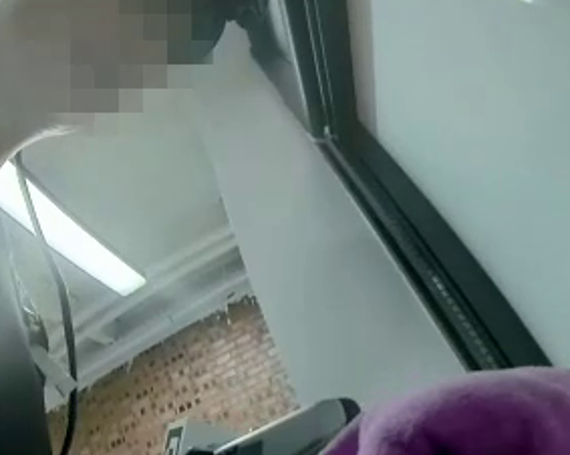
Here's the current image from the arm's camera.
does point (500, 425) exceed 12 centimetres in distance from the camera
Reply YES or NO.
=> NO
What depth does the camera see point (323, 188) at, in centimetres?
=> 75.9
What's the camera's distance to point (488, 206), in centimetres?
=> 36.3
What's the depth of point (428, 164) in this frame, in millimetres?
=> 491
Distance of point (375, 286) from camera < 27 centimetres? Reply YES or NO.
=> NO
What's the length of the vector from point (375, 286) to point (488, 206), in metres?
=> 0.267
